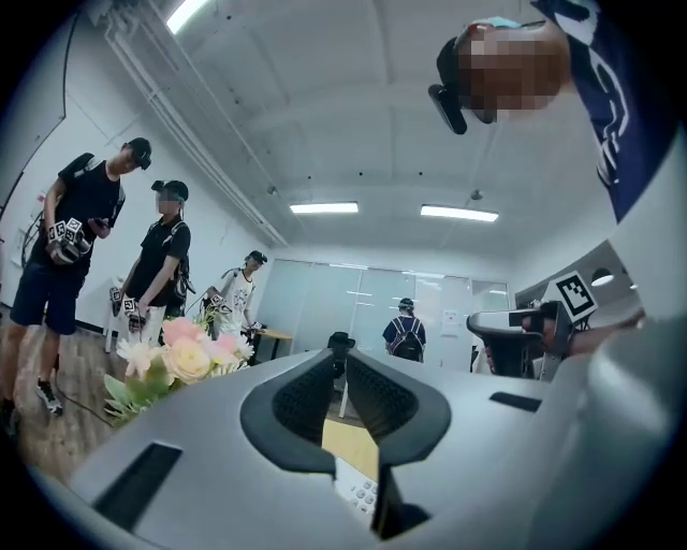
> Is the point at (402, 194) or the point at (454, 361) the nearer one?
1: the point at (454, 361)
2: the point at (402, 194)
1
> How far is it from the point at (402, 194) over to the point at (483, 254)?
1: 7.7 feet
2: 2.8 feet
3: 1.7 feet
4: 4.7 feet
1
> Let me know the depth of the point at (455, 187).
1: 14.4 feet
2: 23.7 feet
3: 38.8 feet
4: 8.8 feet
4
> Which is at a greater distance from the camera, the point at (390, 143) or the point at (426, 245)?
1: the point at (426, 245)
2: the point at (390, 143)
1
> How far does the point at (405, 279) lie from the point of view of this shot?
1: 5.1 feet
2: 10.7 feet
2
